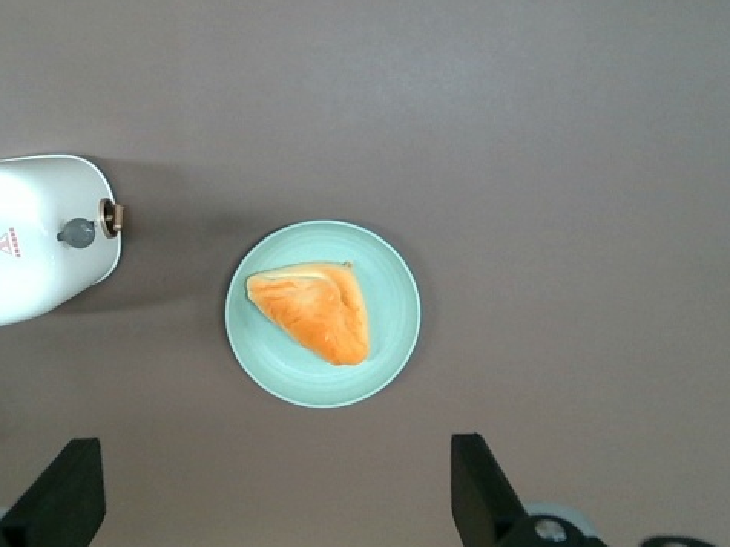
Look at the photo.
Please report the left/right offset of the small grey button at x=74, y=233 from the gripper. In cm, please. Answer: left 18.8 centimeters
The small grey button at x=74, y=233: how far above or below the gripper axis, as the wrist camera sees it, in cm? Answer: up 0.8 centimeters
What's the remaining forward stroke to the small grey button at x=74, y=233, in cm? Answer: 31.9 centimeters
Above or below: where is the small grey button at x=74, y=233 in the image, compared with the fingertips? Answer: above
